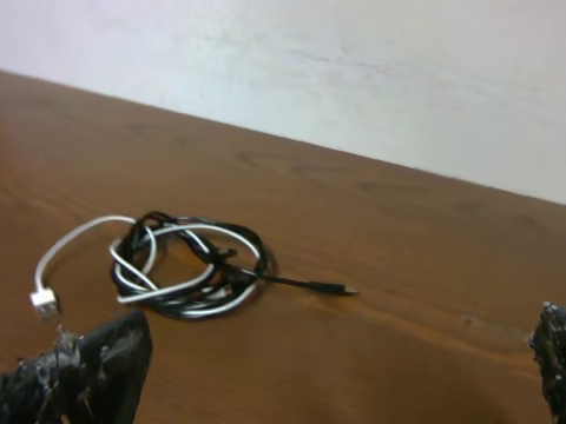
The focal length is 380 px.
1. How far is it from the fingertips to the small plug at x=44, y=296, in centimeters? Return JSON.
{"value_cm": 31.1}
